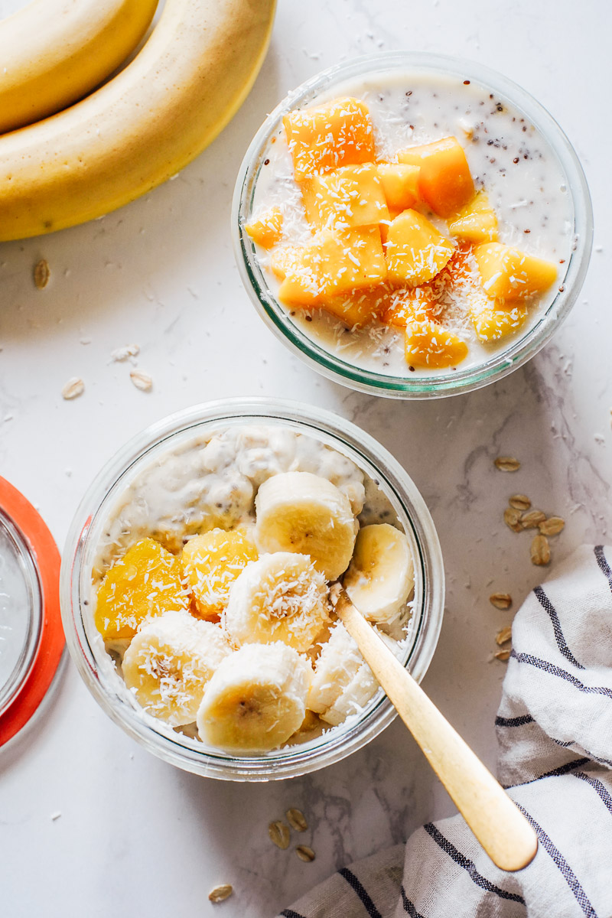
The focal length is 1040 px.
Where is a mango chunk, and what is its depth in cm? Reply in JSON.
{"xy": [334, 266], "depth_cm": 28.6}
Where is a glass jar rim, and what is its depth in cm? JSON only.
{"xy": [83, 574], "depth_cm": 30.0}
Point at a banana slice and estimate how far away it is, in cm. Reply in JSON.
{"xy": [255, 698], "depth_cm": 26.9}
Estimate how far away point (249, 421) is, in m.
0.309
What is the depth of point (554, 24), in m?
0.340
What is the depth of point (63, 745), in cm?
33.1
